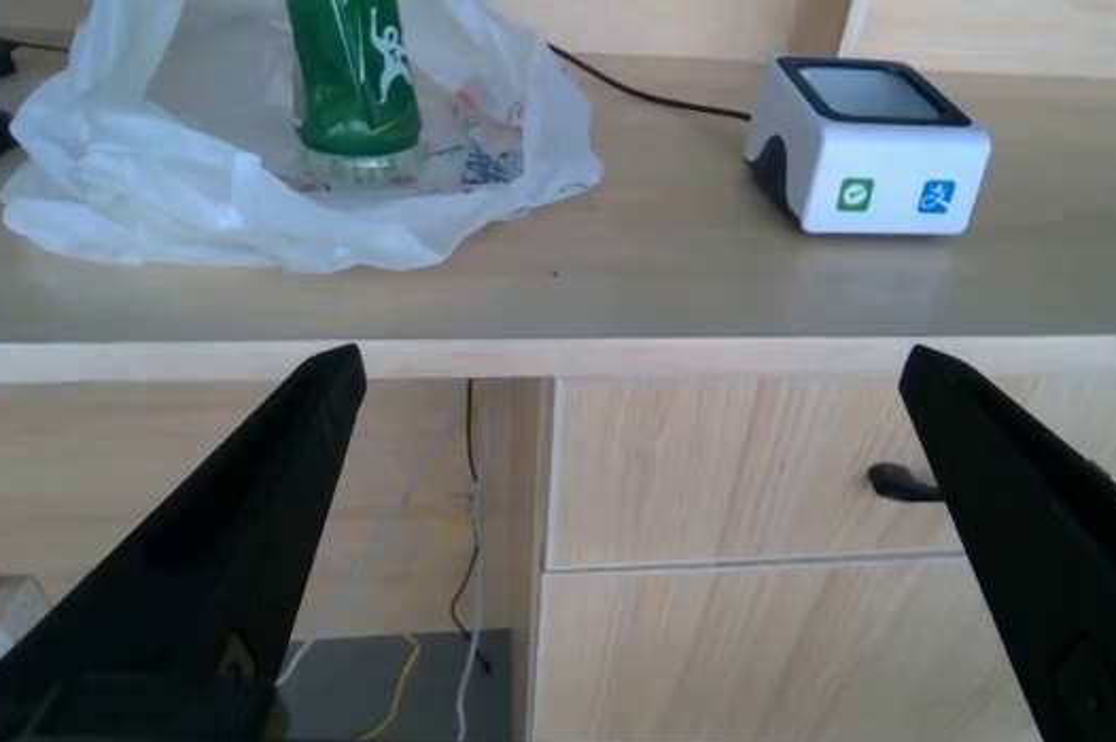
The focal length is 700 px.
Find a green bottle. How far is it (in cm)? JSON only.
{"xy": [359, 119], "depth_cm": 36.6}
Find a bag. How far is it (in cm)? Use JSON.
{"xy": [166, 179], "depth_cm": 25.1}
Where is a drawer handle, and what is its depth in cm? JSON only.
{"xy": [896, 486], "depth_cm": 35.6}
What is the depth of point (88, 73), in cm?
30.9
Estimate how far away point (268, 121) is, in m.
0.402
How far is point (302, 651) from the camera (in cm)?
110.0
